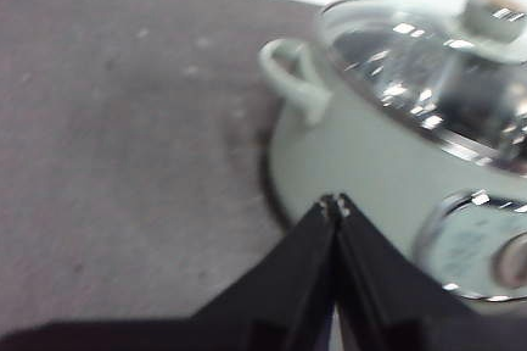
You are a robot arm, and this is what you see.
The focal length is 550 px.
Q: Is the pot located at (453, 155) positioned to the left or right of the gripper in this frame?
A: right
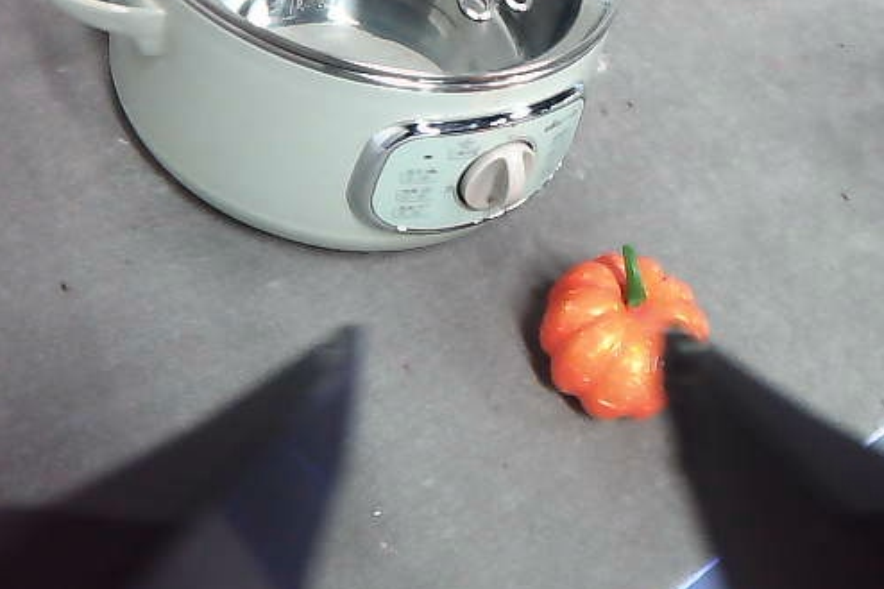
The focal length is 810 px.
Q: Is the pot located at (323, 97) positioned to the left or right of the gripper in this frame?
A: left
